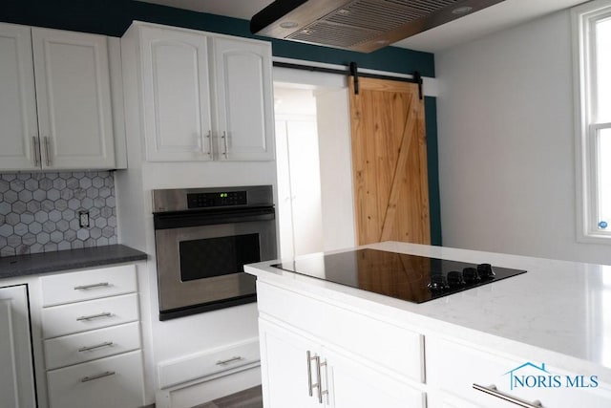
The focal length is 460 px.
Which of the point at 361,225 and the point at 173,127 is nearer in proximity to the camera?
the point at 173,127

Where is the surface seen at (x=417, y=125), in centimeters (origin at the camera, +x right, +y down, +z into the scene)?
(104, -73, 428)

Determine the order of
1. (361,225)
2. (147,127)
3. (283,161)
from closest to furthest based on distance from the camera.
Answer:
(147,127)
(361,225)
(283,161)

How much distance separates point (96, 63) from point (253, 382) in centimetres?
209

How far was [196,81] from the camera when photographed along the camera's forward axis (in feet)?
8.46

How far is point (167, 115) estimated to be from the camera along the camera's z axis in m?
2.50

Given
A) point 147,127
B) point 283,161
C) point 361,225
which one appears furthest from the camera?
point 283,161

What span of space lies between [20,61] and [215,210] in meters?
1.27

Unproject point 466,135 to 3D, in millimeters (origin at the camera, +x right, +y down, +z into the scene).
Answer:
(1465, -626, 4184)

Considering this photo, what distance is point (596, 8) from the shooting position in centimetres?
318

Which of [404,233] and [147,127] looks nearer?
[147,127]

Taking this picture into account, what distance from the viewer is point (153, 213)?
2461mm

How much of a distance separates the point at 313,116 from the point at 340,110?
263 centimetres

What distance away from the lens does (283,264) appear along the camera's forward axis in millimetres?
1905

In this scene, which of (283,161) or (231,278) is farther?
(283,161)

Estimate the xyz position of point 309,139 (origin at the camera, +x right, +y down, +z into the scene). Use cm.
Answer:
(6, -91, 645)

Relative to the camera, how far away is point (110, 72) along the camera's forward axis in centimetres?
266

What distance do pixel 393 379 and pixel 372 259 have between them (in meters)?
0.70

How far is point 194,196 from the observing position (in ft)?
8.41

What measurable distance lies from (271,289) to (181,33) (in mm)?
1574

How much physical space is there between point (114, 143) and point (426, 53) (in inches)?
119

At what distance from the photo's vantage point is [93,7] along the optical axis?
9.11 feet

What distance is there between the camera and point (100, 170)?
2.88 meters
